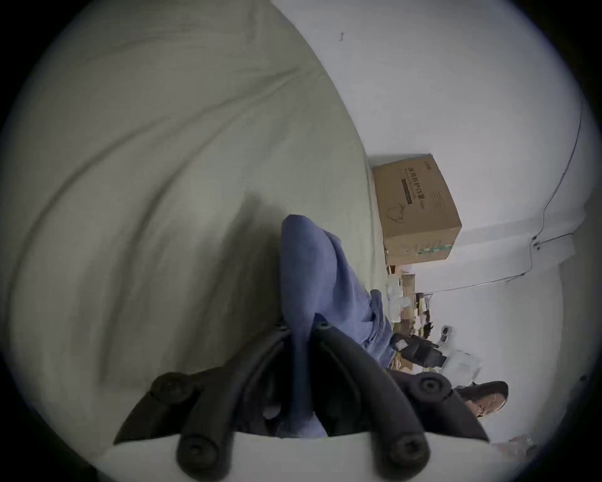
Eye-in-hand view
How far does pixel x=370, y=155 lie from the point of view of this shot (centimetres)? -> roughly 109.8 centimetres
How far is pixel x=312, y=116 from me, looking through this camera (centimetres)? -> roughly 27.5 centimetres
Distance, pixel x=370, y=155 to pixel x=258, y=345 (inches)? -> roughly 51.9 inches
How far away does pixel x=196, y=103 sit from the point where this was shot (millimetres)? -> roughly 85 millimetres
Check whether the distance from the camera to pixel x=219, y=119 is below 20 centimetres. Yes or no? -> yes
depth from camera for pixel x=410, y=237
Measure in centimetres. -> roughly 90.1 centimetres
